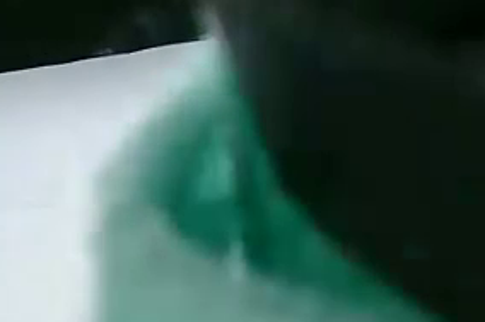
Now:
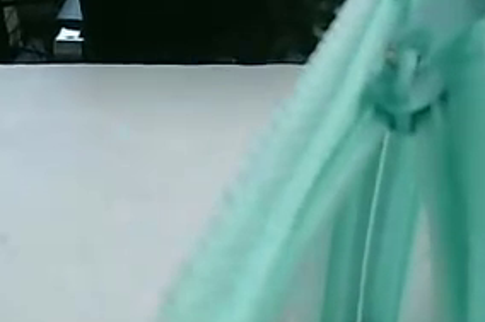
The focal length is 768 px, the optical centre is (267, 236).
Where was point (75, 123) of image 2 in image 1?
out of view
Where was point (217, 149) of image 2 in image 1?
[107, 146]
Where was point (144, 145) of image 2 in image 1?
[29, 155]
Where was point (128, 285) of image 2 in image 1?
[27, 305]
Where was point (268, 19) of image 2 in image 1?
[154, 6]
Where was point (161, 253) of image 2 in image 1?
[59, 265]
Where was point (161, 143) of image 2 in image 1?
[47, 150]
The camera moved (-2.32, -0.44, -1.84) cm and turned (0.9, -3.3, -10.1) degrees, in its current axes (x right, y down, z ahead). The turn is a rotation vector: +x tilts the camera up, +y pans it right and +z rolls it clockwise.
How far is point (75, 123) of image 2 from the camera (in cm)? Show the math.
In image 1: out of view, so can't triangulate
Depth ≈ 43.3 cm
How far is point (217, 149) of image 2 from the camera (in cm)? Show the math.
In image 1: (107, 146)
Lens distortion: small
With the camera's turn undone = (107, 146) rotated by (-0.9, 3.3, 10.1) degrees = (170, 136)
Shift in x = 170 − 217 = -47 px
Pixels from centre = 170 − 267 = -97 px
Depth = (focal length × move right − pixels from centre × move ahead) ÷ shift = (768 × (-2.32) − (-97) × (-1.84)) ÷ (-47) = (-1781.76 − 178.48) ÷ (-47) = -1960.24 ÷ (-47) = 41.7 cm
